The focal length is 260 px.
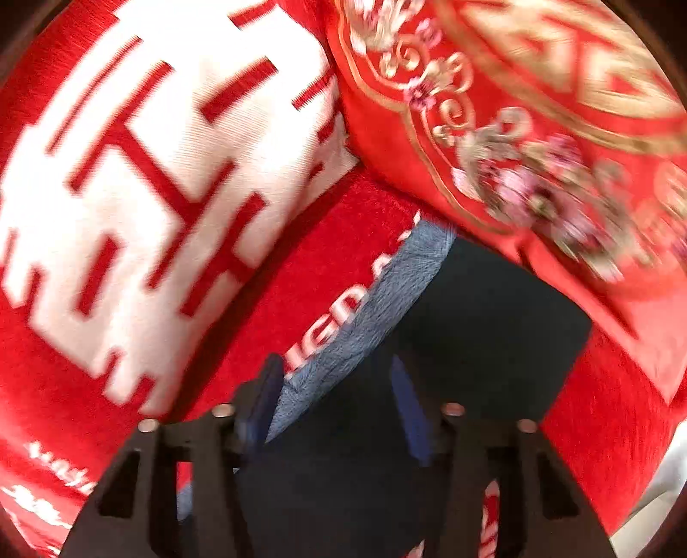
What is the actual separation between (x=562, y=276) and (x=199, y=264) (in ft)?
0.847

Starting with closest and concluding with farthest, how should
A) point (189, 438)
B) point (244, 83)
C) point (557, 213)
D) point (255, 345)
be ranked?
point (189, 438) < point (557, 213) < point (244, 83) < point (255, 345)

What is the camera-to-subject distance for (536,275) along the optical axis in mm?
141

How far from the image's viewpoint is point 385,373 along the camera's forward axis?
161 millimetres

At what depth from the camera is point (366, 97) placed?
0.482 ft

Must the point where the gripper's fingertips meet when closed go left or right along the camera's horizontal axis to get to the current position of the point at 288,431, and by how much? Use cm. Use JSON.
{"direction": "left", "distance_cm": 3.7}

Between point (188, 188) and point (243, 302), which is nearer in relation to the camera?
point (188, 188)

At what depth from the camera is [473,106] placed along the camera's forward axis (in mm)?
95

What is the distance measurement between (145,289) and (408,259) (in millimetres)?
195

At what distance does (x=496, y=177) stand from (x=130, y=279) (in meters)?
0.246

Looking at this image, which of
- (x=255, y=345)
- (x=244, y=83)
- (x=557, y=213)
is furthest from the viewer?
(x=255, y=345)

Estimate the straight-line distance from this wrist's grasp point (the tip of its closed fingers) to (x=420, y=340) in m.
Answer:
0.059

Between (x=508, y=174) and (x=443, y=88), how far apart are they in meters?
0.057

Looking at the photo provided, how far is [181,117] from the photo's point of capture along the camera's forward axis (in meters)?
0.127

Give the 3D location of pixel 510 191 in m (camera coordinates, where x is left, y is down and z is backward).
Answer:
(-0.094, -0.055, -0.114)

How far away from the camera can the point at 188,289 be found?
0.181 metres

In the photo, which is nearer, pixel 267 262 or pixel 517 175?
pixel 517 175

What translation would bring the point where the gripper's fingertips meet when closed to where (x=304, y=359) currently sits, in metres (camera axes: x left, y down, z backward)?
(0.027, 0.014, -0.066)

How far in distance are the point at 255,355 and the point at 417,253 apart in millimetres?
153

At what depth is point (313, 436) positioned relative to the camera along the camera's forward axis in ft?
0.534

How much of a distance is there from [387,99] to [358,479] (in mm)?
246

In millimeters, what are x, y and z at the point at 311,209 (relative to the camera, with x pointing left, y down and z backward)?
(26, -78, -241)

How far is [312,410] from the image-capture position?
17.0 centimetres

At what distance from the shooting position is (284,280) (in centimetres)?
22.4

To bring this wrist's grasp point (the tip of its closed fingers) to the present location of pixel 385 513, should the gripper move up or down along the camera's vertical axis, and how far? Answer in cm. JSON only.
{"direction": "down", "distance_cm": 10.3}

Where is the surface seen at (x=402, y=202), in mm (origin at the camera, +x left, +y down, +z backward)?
(-53, -75, -208)

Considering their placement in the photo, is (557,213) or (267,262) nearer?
(557,213)
